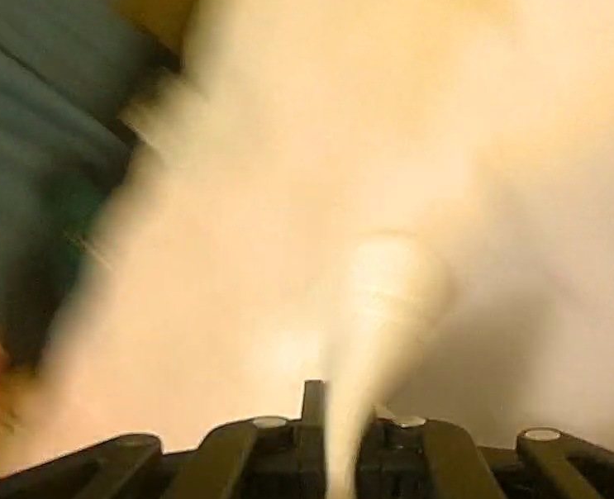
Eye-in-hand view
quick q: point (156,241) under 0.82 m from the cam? Yep.
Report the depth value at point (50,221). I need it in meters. 1.183
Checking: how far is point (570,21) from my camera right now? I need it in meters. 0.211
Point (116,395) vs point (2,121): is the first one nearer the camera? Yep.
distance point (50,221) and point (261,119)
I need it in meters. 0.935
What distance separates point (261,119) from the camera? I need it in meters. 0.392
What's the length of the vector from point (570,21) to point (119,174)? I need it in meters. 1.035
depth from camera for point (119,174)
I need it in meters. 1.135
